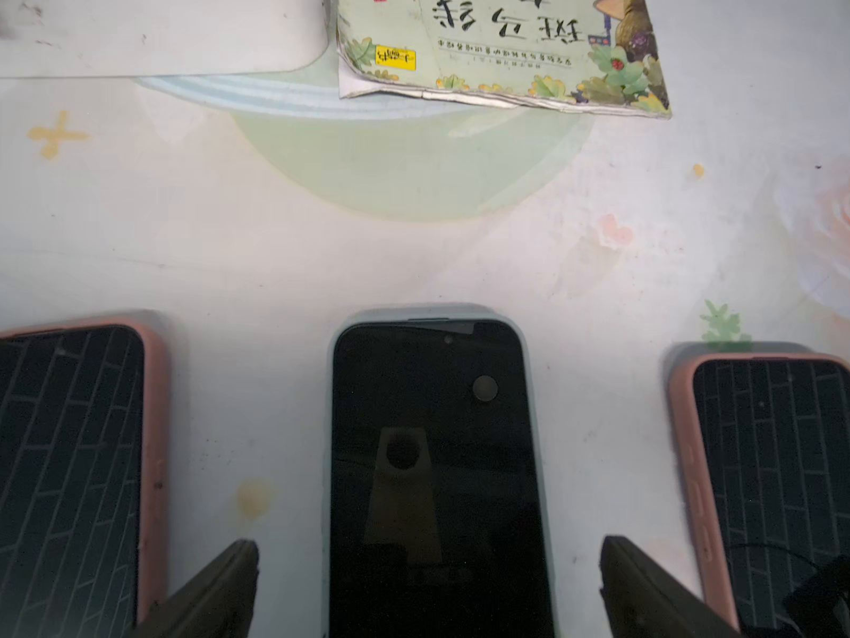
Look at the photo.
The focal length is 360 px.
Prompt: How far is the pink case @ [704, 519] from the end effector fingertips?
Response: 10.2 centimetres

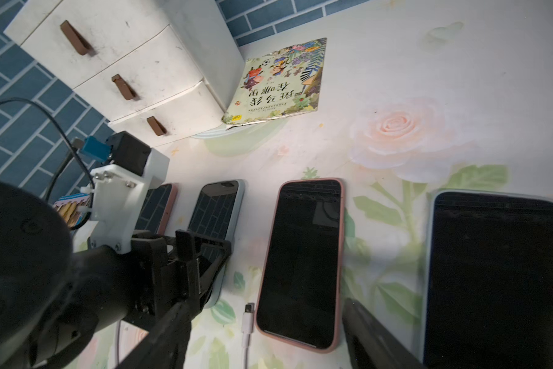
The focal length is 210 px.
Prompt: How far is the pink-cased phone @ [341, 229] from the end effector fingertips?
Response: 12.9 centimetres

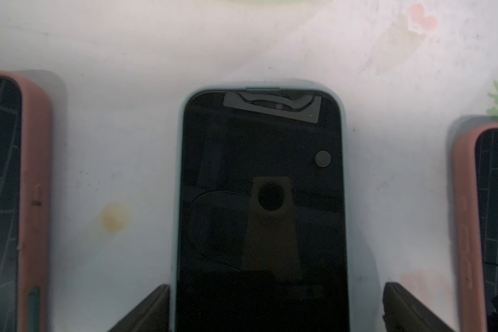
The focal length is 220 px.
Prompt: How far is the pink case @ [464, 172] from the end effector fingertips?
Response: 9.6 centimetres

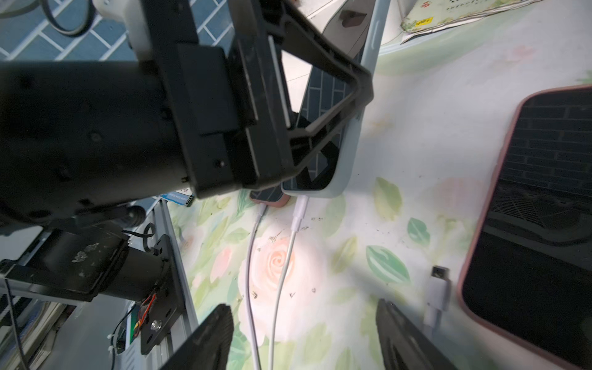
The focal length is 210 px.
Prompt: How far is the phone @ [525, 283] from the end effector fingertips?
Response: 11.2 centimetres

